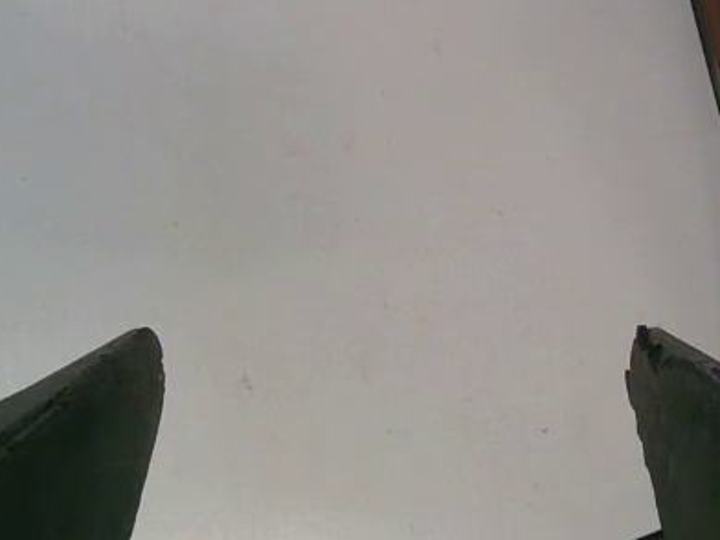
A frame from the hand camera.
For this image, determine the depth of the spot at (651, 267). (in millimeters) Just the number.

468

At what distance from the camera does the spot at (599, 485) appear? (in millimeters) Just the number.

420

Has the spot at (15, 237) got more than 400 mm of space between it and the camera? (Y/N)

N

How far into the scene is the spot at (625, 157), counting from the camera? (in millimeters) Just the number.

462

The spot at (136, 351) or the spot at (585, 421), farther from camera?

spot at (585, 421)

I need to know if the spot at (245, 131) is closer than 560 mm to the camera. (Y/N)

Y

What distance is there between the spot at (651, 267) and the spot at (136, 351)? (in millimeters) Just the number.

394

